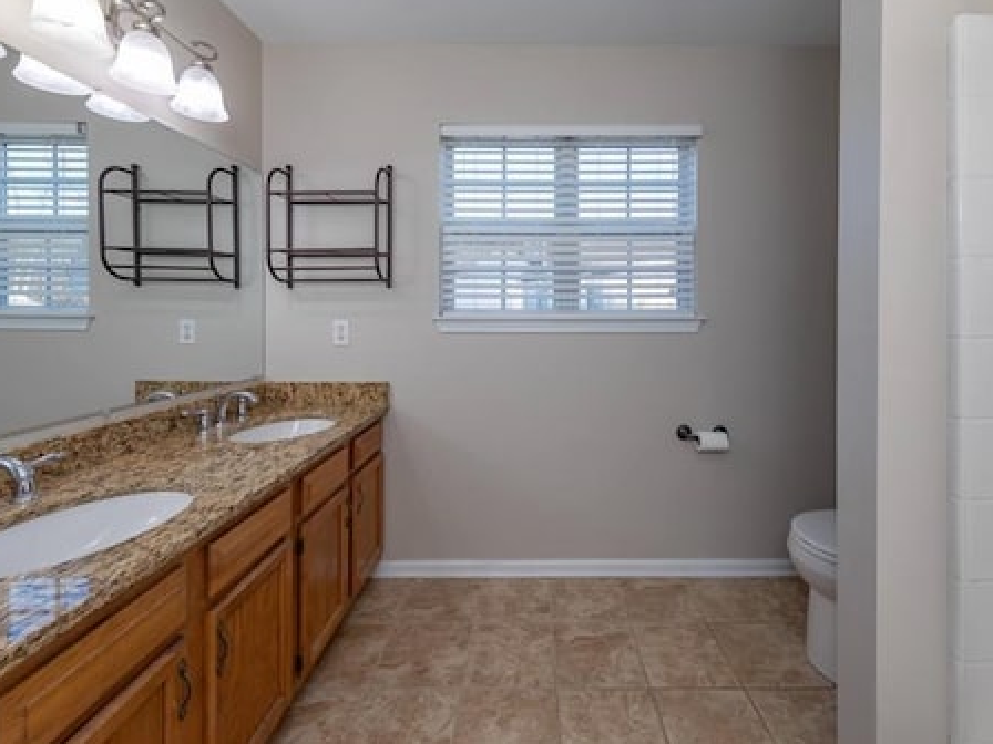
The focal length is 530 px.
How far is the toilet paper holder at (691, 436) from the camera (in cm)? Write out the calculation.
Edges: (674, 432), (729, 434)
Actual size ≈ 24.7 cm
Size in pixels = √((729 - 674)² + (434 - 432)²) = 55 px
Depth = focal length · actual size / size in pixels = 530 · 24.7 / 55 = 238.0 cm
